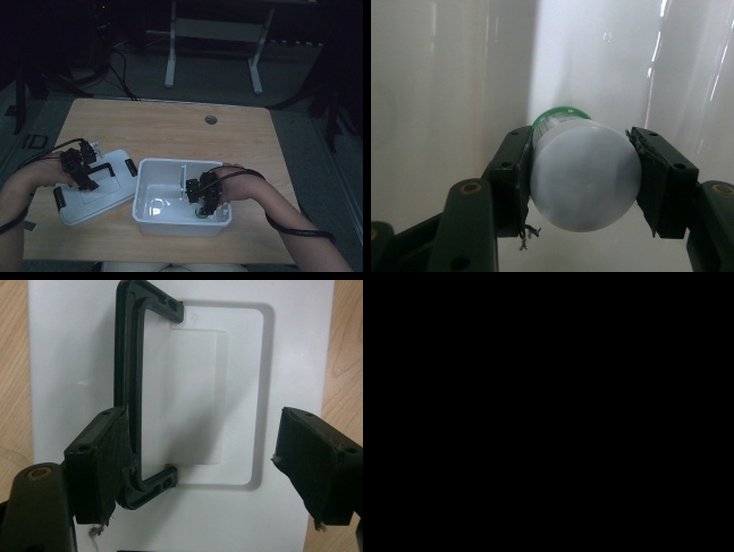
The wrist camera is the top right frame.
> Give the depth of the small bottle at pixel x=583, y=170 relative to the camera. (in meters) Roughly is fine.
Depth: 0.08 meters.
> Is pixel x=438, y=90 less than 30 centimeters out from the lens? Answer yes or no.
Yes
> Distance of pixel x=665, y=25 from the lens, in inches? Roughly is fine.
Somewhere near 6 inches.
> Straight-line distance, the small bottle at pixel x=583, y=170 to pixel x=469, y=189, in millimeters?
37 millimeters
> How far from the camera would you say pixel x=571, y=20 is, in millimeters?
Estimated at 150 millimeters.
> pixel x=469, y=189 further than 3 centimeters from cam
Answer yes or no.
Yes
